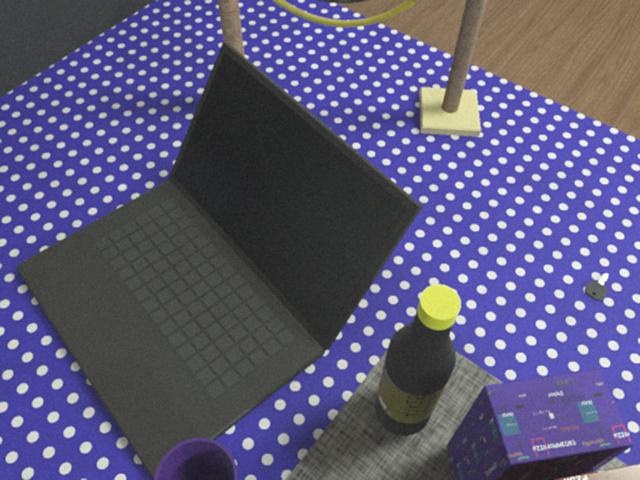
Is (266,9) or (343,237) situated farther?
(266,9)

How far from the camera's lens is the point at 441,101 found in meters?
0.89

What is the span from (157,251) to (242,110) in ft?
0.66

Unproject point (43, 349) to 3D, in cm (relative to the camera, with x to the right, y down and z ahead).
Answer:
(-31.3, 12.4, 66.9)

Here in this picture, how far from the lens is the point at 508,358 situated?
668 mm

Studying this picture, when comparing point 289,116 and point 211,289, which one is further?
point 211,289

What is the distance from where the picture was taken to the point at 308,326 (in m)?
0.67

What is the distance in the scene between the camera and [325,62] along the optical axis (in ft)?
3.16

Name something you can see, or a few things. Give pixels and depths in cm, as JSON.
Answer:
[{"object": "box", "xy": [539, 429], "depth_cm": 45.5}, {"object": "laptop", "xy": [222, 265], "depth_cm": 72.1}]

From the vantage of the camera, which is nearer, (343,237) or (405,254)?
(343,237)

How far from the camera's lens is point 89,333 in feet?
2.19

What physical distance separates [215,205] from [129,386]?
24.1 centimetres

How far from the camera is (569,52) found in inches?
81.71

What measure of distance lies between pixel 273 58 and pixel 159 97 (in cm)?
19.6

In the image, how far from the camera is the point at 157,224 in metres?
0.76

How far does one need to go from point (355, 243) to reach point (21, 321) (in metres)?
0.40

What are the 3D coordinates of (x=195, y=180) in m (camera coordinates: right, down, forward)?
(-0.161, -0.077, 0.765)

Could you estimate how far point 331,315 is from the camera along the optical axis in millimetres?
647
